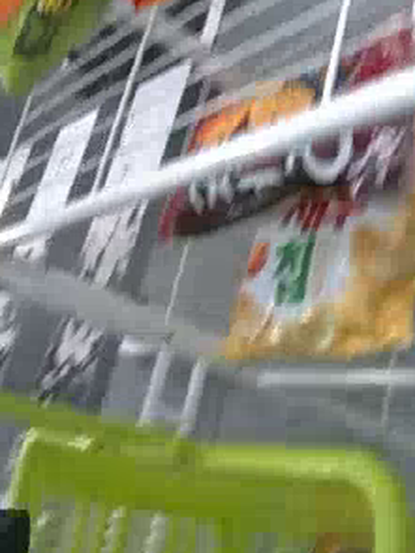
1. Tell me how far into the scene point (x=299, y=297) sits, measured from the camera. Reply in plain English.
The camera sees point (x=299, y=297) at a depth of 55 cm.
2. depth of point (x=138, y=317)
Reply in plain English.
Along the camera's viewing axis, point (x=138, y=317) is 59 cm out.
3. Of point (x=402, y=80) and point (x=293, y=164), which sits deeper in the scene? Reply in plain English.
Of point (x=402, y=80) and point (x=293, y=164), the one farther from the camera is point (x=293, y=164).
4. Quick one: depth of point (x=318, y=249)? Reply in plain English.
The z-distance from the camera to point (x=318, y=249) is 54 cm.
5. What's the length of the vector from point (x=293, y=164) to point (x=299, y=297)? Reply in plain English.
The straight-line distance between point (x=293, y=164) and point (x=299, y=297) is 10 cm.
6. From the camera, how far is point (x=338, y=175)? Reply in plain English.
The distance between the lens and point (x=338, y=175) is 51 cm.
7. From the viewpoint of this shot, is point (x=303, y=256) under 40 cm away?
no
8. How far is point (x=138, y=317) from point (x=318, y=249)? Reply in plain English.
The vector from point (x=138, y=317) to point (x=318, y=249) has a length of 15 cm.
